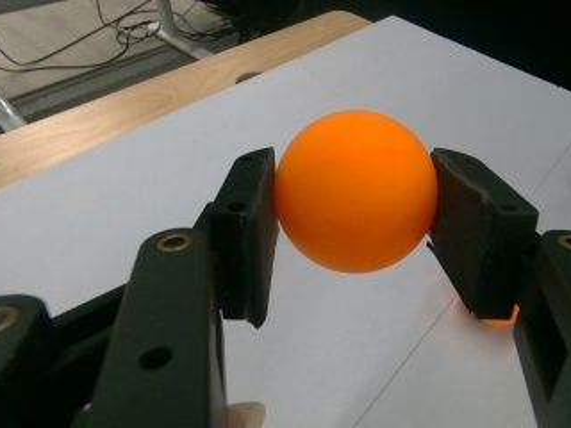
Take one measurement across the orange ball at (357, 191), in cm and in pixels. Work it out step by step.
Actual span: about 4.3 cm
Endpoints: (275, 191), (436, 191)
Apparent span = 436 - 275 = 161 px
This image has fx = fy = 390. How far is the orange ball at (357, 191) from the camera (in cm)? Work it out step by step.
Distance from the camera = focal length * actual span / apparent span = 390 * 4.3 / 161 = 10.4 cm
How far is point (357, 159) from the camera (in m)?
0.096
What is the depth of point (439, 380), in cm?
22.2
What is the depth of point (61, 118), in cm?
39.0
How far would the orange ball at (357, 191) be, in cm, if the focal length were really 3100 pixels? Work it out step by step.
Distance from the camera = focal length * actual span / apparent span = 3100 * 4.3 / 161 = 82.8 cm
